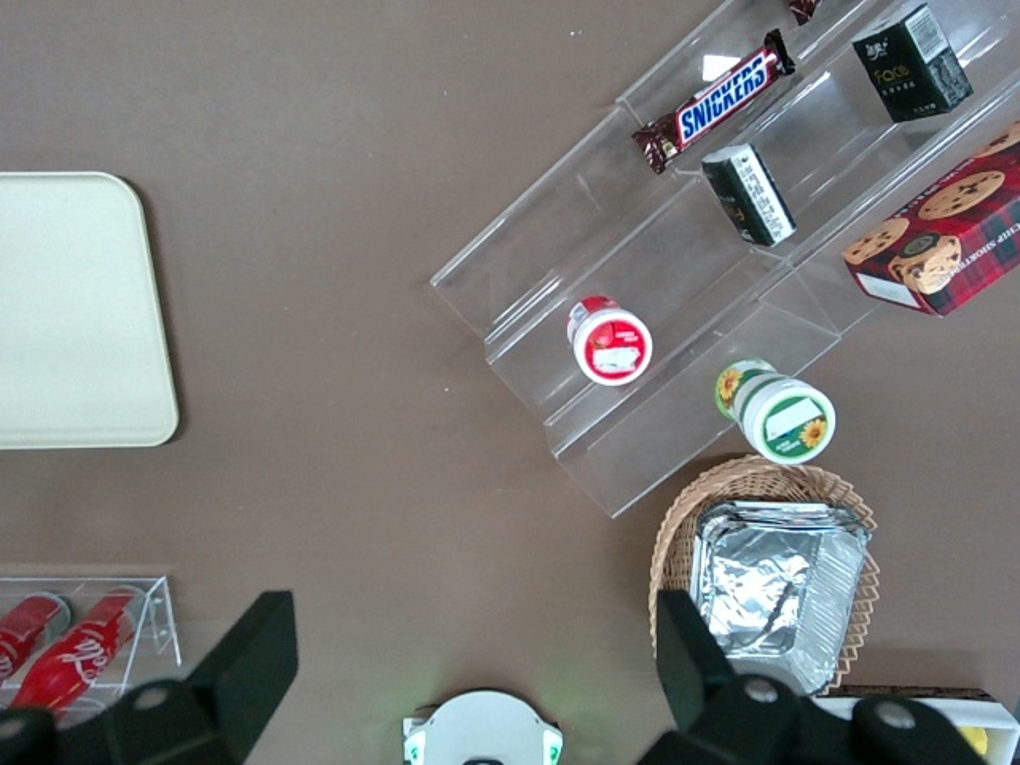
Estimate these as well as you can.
Setting something down next to the green-labelled cup near (776, 411) but not between the red-lidded cup near (609, 341) and the green-labelled cup near (776, 411), which side of the green-labelled cup near (776, 411) should it go, right or left? Format: JSON

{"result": "right"}

If the image were flipped left-to-right, on which side of the red-lidded cup near (609, 341) would the green-labelled cup near (776, 411) be, right or left? Format: JSON

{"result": "left"}

